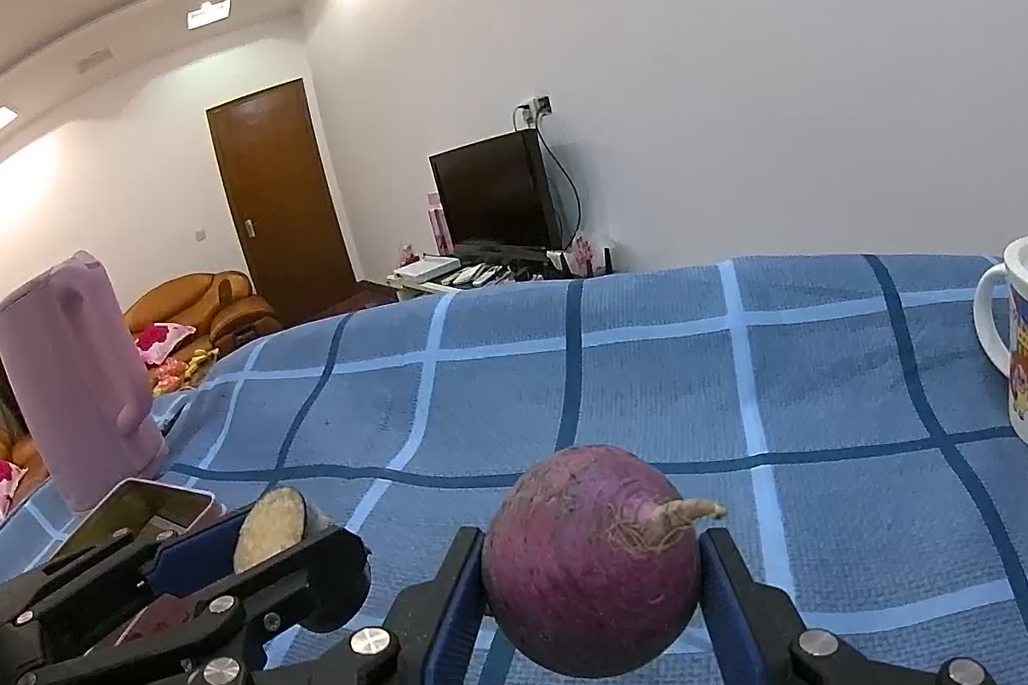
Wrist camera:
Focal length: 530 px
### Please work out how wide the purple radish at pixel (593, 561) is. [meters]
0.045 m

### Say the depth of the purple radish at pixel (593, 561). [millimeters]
91 mm

